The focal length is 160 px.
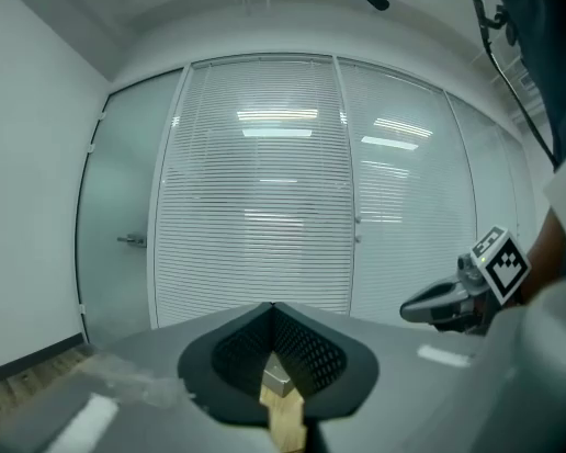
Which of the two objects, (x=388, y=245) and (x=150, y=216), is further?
(x=388, y=245)

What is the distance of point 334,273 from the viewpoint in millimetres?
854

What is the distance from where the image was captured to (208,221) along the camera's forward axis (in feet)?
2.682

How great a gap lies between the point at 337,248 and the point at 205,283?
0.718 metres

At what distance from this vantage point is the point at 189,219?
0.808 meters

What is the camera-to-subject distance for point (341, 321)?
81 mm

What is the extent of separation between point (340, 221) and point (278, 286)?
18.57 inches

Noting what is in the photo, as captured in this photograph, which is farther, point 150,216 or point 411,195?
point 411,195

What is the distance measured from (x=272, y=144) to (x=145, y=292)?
1178 millimetres

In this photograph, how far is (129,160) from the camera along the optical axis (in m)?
0.798

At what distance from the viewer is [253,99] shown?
0.856 m

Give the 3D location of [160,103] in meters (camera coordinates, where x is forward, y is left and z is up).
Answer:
(0.815, 0.863, 0.883)

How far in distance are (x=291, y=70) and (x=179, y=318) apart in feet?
5.735

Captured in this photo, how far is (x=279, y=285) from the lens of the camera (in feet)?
2.727

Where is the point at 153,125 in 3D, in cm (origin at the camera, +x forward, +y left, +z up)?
(81.0, 87.7, 68.8)

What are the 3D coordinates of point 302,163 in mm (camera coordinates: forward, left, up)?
(862, -108, 338)

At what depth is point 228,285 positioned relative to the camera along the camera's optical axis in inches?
31.94

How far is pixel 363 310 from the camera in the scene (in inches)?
33.74

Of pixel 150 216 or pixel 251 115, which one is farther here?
pixel 251 115

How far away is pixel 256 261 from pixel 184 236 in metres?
0.412

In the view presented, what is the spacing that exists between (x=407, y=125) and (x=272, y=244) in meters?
1.211
